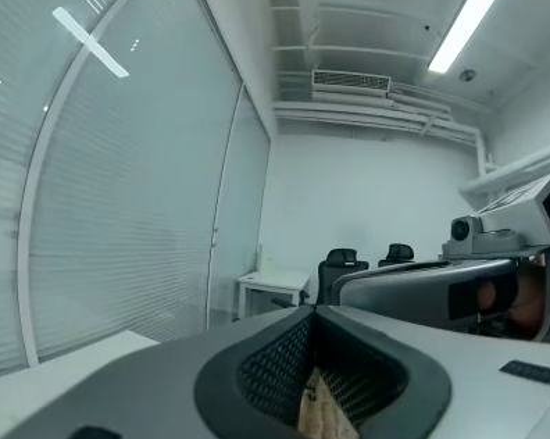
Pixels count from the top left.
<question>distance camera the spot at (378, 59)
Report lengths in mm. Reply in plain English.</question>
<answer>The camera is separated from the spot at (378, 59) by 1931 millimeters.</answer>
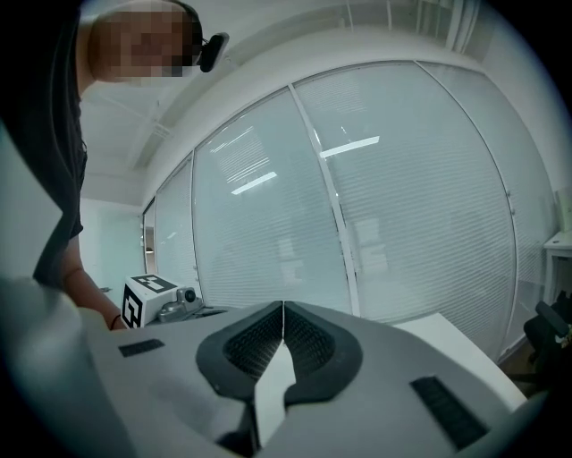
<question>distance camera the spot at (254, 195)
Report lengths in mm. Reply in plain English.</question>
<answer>The camera is separated from the spot at (254, 195) by 755 millimeters.</answer>
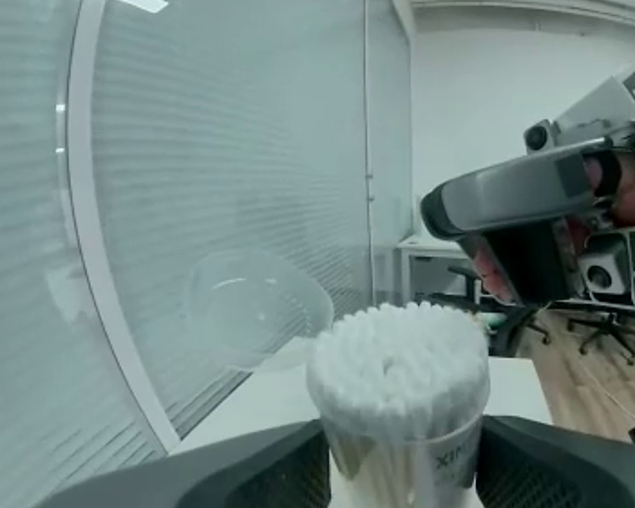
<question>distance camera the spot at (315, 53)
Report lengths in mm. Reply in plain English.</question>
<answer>The camera is separated from the spot at (315, 53) by 783 millimeters.</answer>
